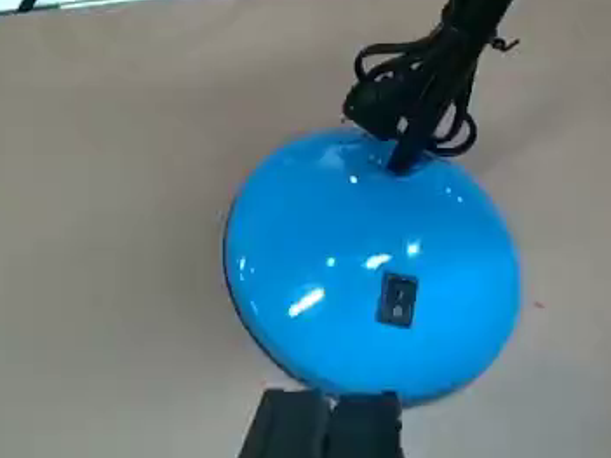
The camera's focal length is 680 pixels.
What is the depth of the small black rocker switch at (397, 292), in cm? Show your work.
Physical span ≈ 2.0 cm
Edge pixels: (394, 324), (400, 274)
Span in the image = √((400 − 394)² + (324 − 274)²) = 50 px
Distance = focal length × physical span ÷ span in the image = 680 × 2.0 ÷ 50 = 27.2 cm
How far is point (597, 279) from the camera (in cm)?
35.0
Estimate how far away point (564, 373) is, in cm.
31.4
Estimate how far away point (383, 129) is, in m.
0.299
